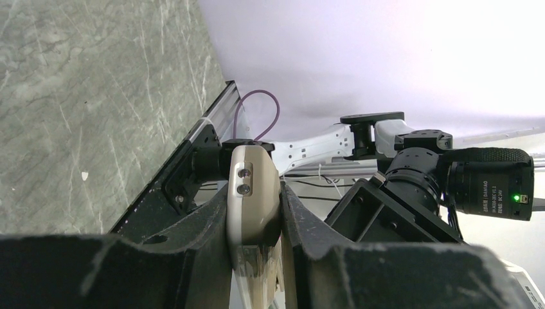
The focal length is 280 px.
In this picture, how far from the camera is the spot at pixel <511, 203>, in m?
0.227 m.
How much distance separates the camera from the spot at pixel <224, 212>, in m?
0.104 m.
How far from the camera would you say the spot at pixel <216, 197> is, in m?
0.118 m.
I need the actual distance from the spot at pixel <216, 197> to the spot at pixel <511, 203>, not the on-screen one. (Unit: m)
0.249 m.
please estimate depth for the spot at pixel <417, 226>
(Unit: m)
0.197 m.
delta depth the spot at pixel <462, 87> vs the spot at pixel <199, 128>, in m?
0.109 m.
